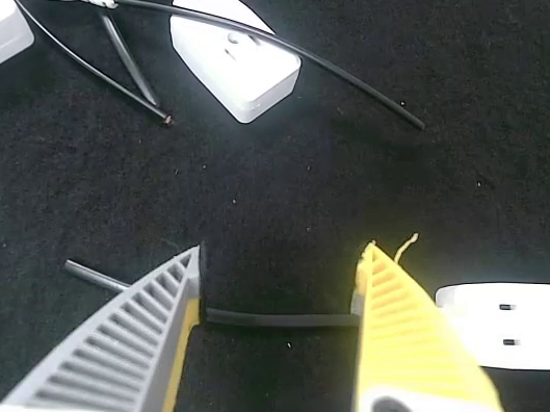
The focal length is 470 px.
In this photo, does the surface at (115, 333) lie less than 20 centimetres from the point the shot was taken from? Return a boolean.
true

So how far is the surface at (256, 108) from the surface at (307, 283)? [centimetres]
roughly 6.8 centimetres

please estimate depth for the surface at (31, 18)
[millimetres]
roughly 177 millimetres

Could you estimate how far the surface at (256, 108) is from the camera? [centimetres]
roughly 17.8 centimetres

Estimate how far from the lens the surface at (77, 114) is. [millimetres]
roughly 175 millimetres

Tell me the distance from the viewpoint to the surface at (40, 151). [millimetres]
roughly 168 millimetres

